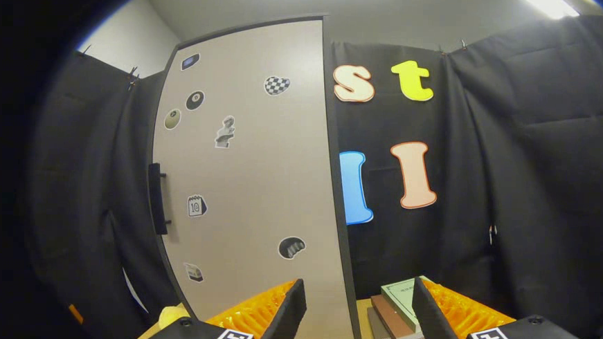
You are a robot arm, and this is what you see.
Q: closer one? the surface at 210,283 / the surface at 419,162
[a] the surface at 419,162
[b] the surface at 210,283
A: [b] the surface at 210,283
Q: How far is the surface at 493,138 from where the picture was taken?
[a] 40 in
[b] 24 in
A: [b] 24 in
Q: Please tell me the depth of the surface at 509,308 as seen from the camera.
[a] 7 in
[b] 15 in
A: [b] 15 in
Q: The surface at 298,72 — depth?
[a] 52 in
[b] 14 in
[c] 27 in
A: [b] 14 in
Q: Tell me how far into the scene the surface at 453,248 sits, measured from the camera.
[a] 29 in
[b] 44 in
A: [a] 29 in
